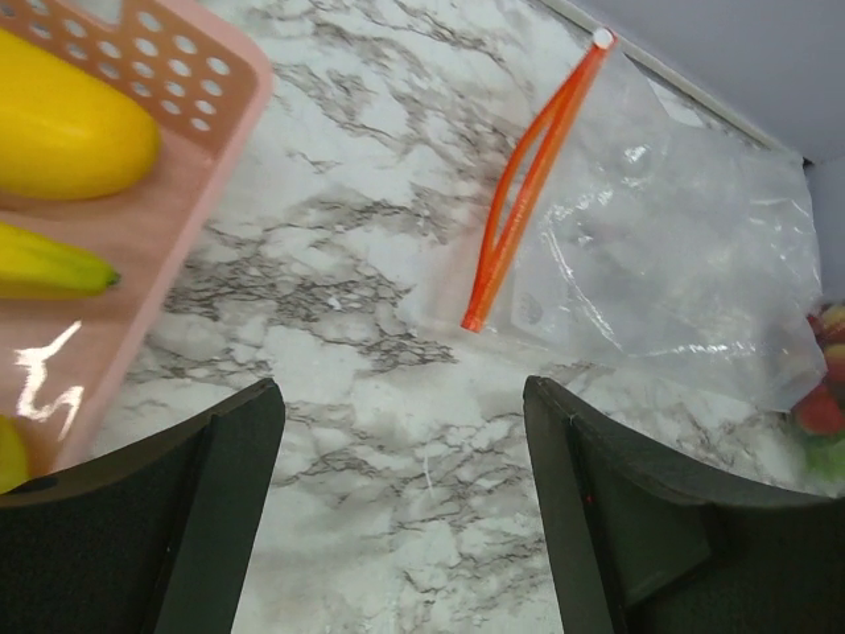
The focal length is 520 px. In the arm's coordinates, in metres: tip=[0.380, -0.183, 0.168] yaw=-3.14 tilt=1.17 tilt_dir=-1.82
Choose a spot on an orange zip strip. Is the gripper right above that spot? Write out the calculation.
Orange zip strip: at (559, 115)
Where the gripper would land: (266, 415)
Error right in the image ≈ 0.171 m
Error up in the image ≈ 0.208 m
Image right, in the arm's axes = (cos(yaw), sin(yaw)) = (cos(-3.14), sin(-3.14)) = (-1.000, -0.002)
Image up, in the arm's axes = (-sin(yaw), cos(yaw)) = (0.002, -1.000)
Move = error right × image right + error up × image up = 0.171 × (-1.000, -0.002) + 0.208 × (0.002, -1.000) = (-0.171, -0.208) m
New position = tip + move = (0.380, -0.183) + (-0.171, -0.208) = (0.209, -0.391) m
Distance to move = √((-0.171)² + (-0.208)²) = 0.269 m
Lined up (within 0.02 m)? 0.269 ≥ 0.02, so no
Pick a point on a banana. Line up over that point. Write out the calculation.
Banana: at (40, 267)
Where the gripper would land: (266, 415)
Error right in the image ≈ -0.100 m
Error up in the image ≈ 0.045 m
Image right, in the arm's axes = (cos(yaw), sin(yaw)) = (cos(-3.14), sin(-3.14)) = (-1.000, -0.002)
Image up, in the arm's axes = (-sin(yaw), cos(yaw)) = (0.002, -1.000)
Move = error right × image right + error up × image up = -0.100 × (-1.000, -0.002) + 0.045 × (0.002, -1.000) = (0.100, -0.045) m
New position = tip + move = (0.380, -0.183) + (0.100, -0.045) = (0.480, -0.228) m
Distance to move = √(0.100² + (-0.045)²) = 0.110 m
Already lined up (within 0.02 m)? 0.110 ≥ 0.02, so no
